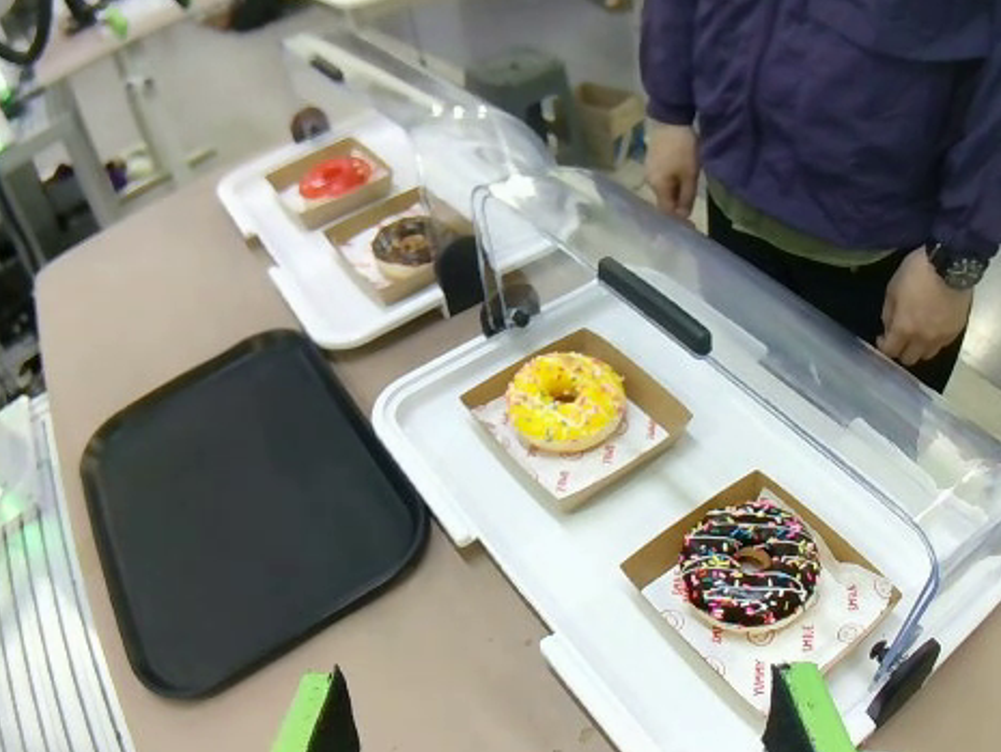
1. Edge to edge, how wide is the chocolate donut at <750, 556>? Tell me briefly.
Around 9.1 centimeters across.
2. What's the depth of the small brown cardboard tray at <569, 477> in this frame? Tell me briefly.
Somewhere near 58.8 centimeters.
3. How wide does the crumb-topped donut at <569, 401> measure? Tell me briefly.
Close to 9.2 centimeters.
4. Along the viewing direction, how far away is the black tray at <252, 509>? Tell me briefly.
59.6 centimeters, roughly.
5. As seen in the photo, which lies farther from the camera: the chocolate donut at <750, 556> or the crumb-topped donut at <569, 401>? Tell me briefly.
Probably the crumb-topped donut.
